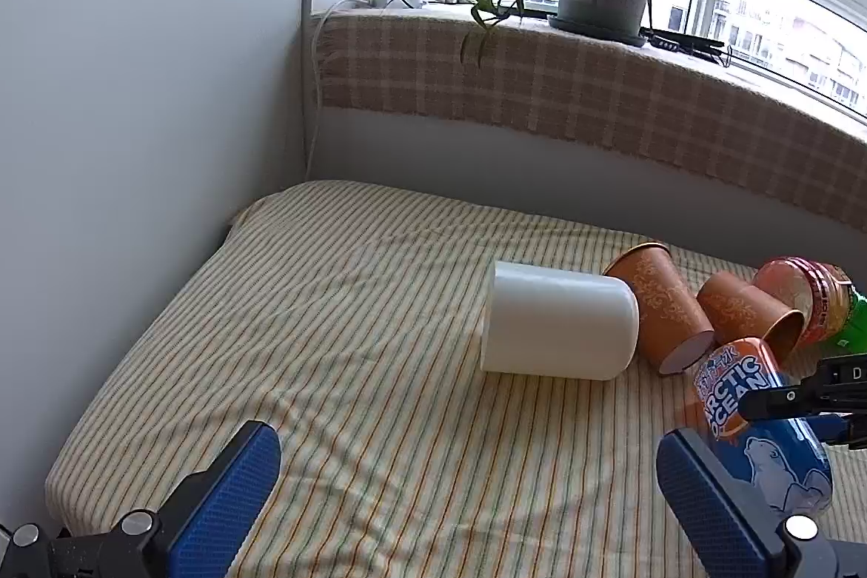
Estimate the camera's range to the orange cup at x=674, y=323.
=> 294 mm
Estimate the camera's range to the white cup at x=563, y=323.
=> 270 mm
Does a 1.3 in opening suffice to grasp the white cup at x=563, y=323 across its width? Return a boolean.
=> false
